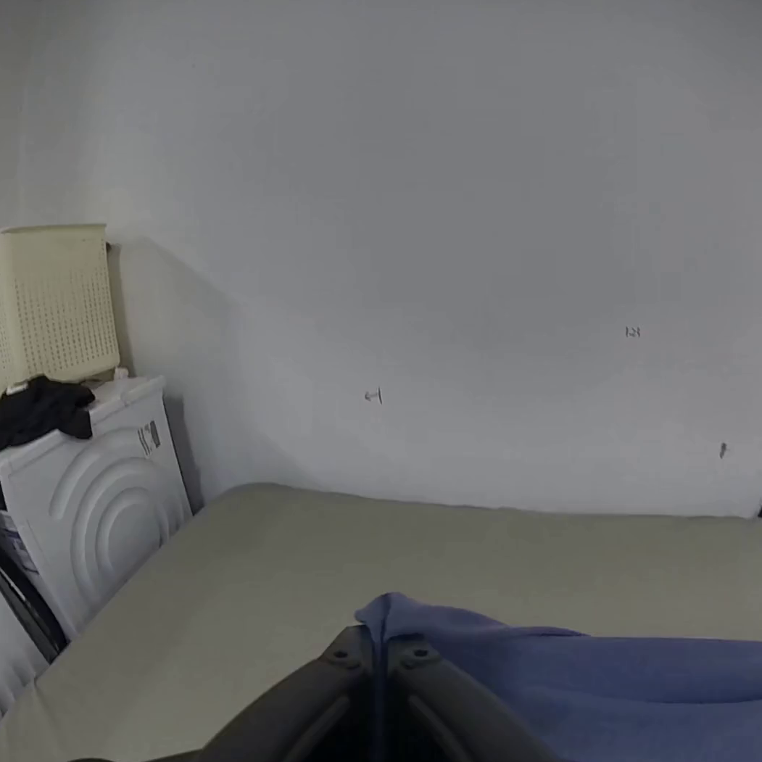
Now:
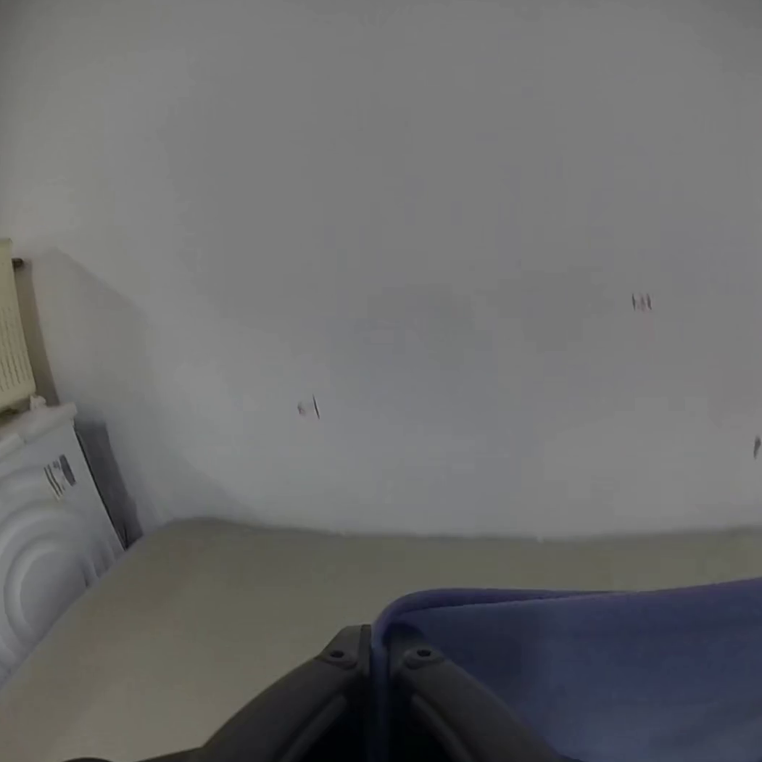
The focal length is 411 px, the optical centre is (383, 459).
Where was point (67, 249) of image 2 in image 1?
[162, 242]
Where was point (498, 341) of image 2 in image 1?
[526, 355]
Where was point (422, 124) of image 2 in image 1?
[483, 186]
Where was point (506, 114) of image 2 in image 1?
[547, 184]
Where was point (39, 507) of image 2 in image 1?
[131, 463]
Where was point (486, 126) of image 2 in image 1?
[531, 193]
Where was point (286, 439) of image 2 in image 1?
[353, 420]
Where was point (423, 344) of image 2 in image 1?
[470, 353]
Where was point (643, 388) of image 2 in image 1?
[632, 398]
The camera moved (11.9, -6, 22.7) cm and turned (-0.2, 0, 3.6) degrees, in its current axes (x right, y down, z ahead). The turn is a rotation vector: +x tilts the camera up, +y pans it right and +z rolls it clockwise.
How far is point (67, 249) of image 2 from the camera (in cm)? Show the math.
Match in image 1: (162, 242)
Lens distortion: too large to triangulate
Estimated depth ≈ 75.0 cm
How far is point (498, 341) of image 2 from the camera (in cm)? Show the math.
Match in image 1: (526, 355)
Lens distortion: too large to triangulate
Estimated depth ≈ 68.4 cm
